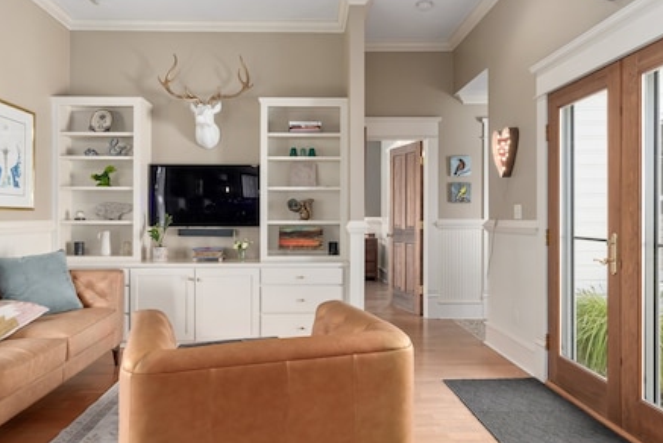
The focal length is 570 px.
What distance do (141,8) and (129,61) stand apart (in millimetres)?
552

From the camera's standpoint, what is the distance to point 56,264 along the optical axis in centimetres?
404

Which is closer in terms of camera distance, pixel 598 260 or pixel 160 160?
pixel 598 260

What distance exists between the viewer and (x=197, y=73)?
5.46m

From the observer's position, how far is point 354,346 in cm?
179

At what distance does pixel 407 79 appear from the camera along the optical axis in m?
6.38

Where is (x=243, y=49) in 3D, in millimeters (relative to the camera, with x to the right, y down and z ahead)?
(-858, -1653, 5518)

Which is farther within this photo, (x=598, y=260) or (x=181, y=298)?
(x=181, y=298)

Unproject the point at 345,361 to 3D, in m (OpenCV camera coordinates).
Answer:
(0.04, 0.45, 1.77)

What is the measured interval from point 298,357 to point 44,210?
4016 millimetres

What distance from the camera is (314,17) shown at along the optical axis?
5398 millimetres

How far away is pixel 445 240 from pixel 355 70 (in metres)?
2.49

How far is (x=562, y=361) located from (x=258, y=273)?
2478 millimetres

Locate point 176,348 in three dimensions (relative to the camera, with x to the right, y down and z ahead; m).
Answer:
(-0.48, 0.39, 1.71)

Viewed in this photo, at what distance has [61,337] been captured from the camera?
3116 millimetres

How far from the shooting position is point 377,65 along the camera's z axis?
6336 millimetres

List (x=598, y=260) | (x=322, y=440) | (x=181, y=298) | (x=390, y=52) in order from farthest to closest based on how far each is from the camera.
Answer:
(x=390, y=52), (x=181, y=298), (x=598, y=260), (x=322, y=440)

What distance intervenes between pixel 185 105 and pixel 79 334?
9.18ft

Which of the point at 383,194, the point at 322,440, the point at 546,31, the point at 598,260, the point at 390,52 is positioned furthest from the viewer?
the point at 383,194

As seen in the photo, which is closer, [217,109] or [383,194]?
[217,109]

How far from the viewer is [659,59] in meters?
2.84

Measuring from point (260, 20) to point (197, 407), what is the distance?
456 centimetres

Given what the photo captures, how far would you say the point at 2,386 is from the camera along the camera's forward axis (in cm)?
239
